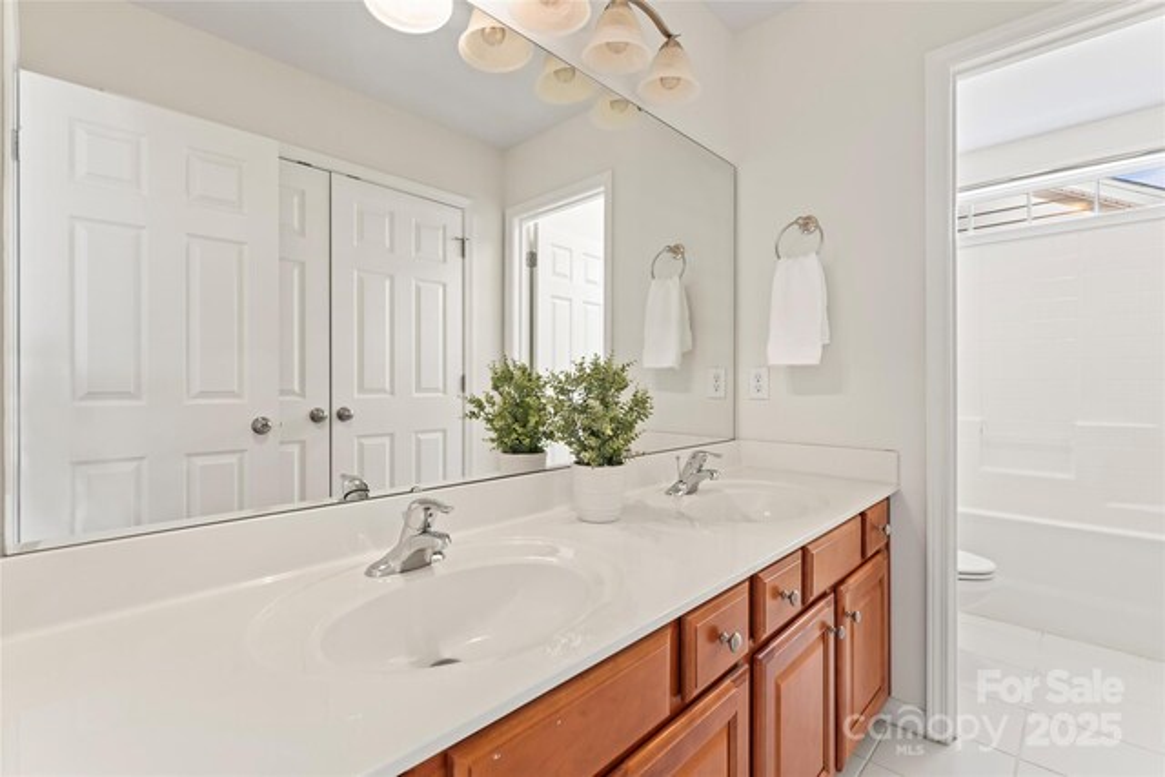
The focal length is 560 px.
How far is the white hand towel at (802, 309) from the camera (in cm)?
183.9
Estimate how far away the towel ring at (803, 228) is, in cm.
187.7
